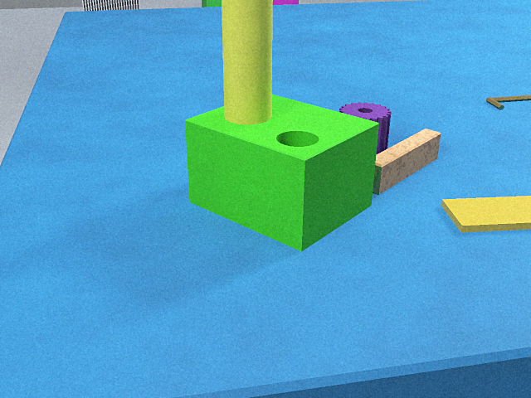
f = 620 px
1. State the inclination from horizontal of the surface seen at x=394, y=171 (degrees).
90
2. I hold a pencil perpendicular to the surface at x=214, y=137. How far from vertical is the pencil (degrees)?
90
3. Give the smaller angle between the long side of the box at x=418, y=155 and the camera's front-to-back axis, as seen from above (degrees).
41
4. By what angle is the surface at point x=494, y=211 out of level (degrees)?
0
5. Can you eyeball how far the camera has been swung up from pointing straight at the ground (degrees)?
63
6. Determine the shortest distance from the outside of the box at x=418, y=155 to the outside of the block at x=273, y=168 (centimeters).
1
